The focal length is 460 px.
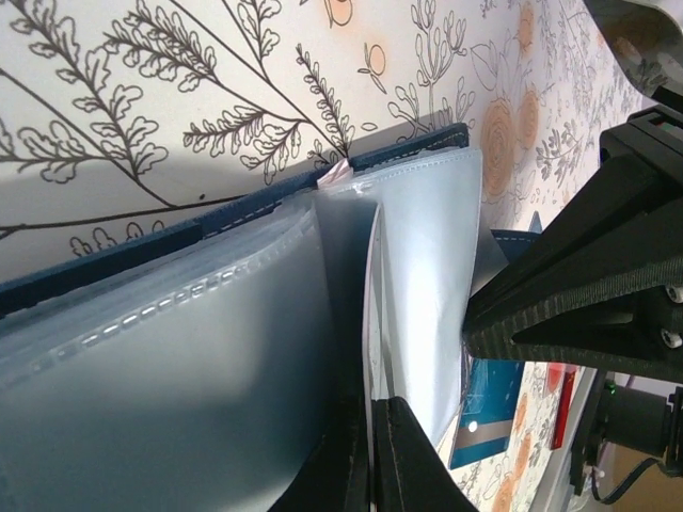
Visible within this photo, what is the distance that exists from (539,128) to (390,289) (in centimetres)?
14.9

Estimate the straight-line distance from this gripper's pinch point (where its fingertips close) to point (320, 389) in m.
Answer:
0.01

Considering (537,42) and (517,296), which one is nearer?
(517,296)

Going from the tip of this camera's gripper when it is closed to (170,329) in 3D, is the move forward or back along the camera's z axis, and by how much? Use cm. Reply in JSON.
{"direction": "back", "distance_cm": 3.2}

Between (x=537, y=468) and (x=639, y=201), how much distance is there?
255mm

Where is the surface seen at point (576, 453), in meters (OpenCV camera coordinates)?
(0.222, 0.187, 0.421)

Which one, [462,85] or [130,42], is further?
[462,85]

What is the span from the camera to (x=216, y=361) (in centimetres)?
7.0

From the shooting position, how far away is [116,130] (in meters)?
0.07

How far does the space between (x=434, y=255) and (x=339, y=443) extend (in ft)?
0.24

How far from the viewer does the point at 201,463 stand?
69mm

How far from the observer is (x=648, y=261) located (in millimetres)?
121

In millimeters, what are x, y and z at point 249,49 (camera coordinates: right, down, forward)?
(-16, -36, 80)

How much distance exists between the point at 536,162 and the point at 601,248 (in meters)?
0.10

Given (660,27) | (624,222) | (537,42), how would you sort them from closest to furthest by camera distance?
(660,27)
(624,222)
(537,42)

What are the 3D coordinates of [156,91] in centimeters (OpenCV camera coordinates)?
(-2.7, -2.4, 6.8)

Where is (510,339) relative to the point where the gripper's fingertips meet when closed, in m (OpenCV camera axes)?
(0.049, -0.006, 0.055)

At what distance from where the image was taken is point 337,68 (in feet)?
0.32

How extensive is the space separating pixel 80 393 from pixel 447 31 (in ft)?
0.43

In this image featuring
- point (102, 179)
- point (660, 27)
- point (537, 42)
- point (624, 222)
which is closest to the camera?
point (102, 179)

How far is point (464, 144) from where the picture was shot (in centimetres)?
15.0

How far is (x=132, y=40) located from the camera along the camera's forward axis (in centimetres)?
6.5

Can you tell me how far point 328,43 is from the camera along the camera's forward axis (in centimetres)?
9.5

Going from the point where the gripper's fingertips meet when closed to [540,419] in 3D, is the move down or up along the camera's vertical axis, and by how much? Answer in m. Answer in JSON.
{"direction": "down", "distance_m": 0.078}

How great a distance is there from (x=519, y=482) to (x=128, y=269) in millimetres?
294

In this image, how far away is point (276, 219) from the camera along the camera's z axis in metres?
0.09

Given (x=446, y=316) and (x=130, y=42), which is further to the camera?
(x=446, y=316)
